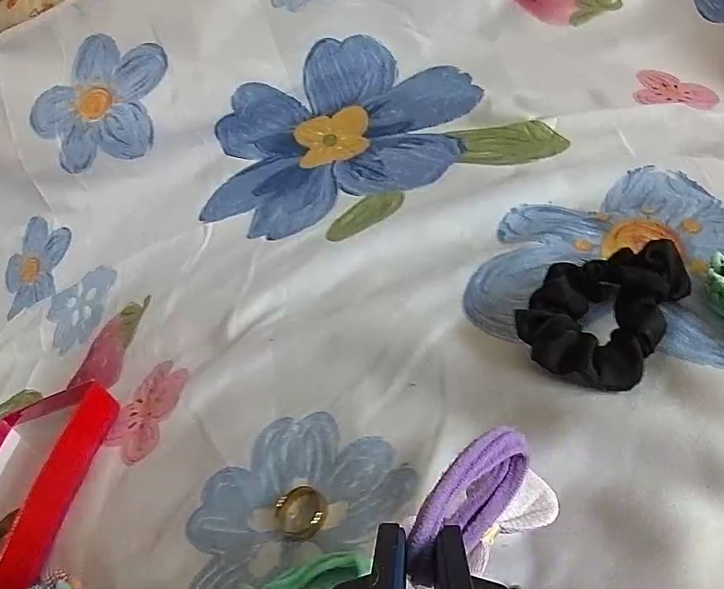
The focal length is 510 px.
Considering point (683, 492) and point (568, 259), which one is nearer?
point (683, 492)

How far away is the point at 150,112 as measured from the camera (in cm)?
51.2

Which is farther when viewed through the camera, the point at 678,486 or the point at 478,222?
the point at 478,222

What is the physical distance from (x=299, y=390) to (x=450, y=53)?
387 millimetres

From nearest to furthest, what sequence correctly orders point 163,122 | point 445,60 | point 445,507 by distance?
point 445,507 → point 445,60 → point 163,122

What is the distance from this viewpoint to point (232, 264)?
0.38m

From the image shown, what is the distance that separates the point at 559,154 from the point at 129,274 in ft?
1.32

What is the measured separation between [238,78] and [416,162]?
0.807ft

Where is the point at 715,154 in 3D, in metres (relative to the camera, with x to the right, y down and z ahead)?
(0.231, -0.110, 0.277)

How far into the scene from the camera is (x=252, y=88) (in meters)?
0.50

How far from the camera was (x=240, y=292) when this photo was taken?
340 mm

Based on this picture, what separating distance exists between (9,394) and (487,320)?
0.53m

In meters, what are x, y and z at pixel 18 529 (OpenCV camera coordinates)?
(-0.208, 0.122, 0.226)

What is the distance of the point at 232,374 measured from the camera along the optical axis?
0.28 m

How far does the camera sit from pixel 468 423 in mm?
187

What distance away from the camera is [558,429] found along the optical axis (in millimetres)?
164

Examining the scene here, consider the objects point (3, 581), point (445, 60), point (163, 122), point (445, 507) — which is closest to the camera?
point (445, 507)

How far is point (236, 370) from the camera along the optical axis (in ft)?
0.91

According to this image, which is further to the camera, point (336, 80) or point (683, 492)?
point (336, 80)

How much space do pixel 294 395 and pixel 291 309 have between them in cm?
6.9

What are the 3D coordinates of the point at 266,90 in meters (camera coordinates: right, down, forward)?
(-0.102, -0.219, 0.503)

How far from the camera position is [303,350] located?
263mm

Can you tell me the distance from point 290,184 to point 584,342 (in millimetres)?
345
